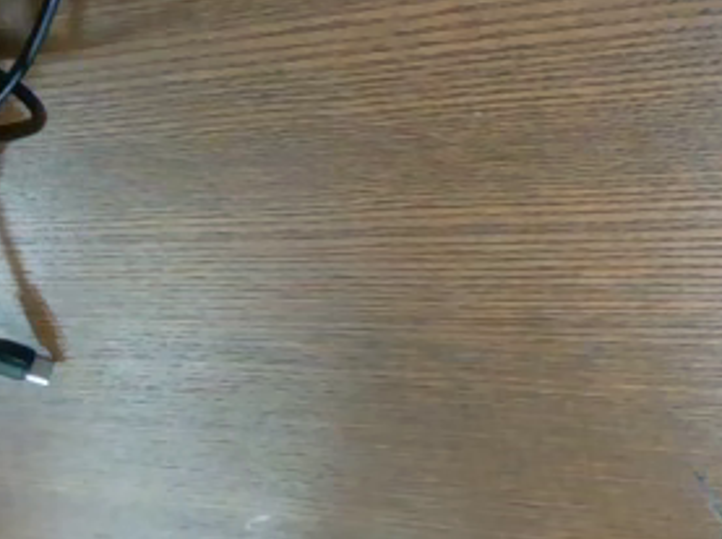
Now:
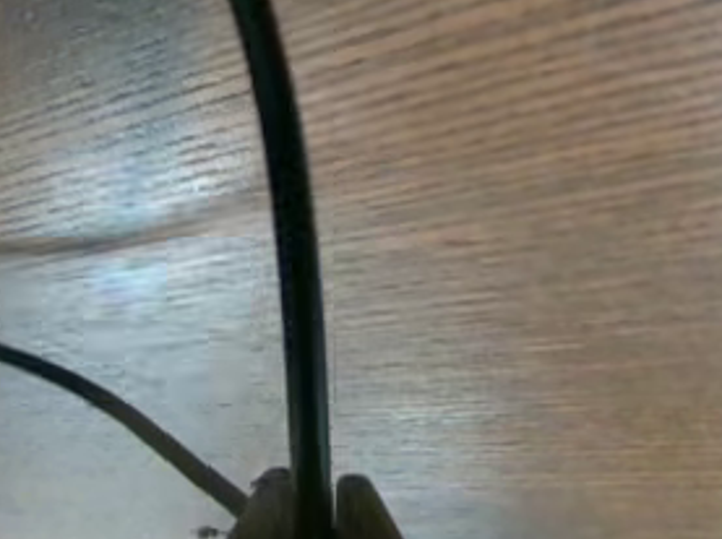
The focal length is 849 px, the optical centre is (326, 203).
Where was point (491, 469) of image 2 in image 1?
out of view
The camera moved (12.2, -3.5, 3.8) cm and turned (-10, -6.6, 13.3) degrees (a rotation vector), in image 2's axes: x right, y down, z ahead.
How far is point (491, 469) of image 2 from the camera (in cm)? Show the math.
In image 1: out of view, so can't triangulate
Estimated depth: about 17.5 cm
